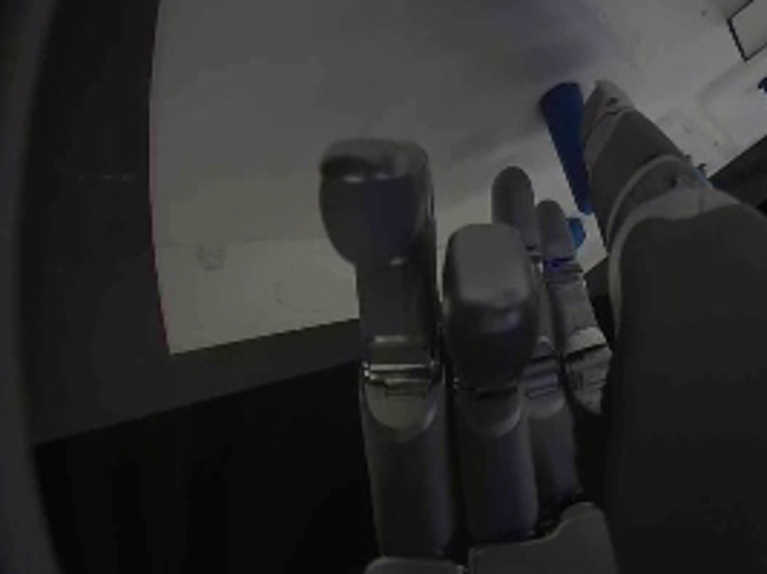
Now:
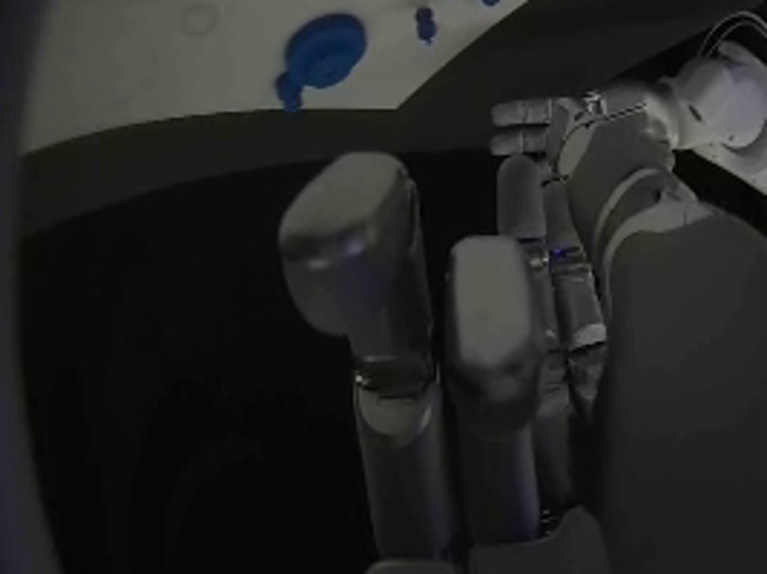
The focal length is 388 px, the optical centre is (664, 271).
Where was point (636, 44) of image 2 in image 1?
out of view
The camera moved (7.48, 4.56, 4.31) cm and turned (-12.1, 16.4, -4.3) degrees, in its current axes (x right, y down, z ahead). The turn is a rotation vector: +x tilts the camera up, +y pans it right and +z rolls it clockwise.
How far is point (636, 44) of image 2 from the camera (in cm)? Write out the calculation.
Match in image 1: out of view, so can't triangulate
Depth by eye: about 58.3 cm
